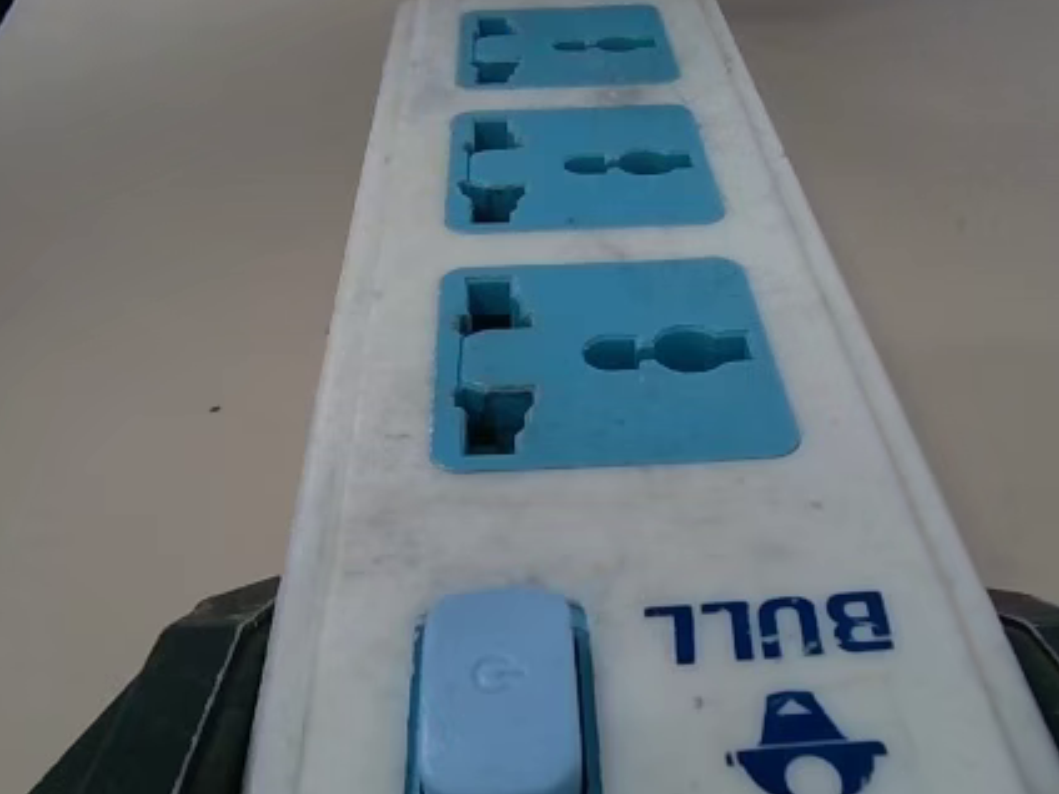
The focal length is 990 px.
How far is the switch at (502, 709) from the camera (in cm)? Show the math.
Real size ≈ 1.0 cm
Edge pixels: (418, 709), (578, 709)
Apparent size = 578 - 418 = 160 px
Depth = focal length × real size / apparent size = 990 × 1.0 / 160 = 6.2 cm
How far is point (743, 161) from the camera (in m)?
0.12
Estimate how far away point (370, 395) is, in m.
0.09
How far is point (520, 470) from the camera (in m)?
0.08
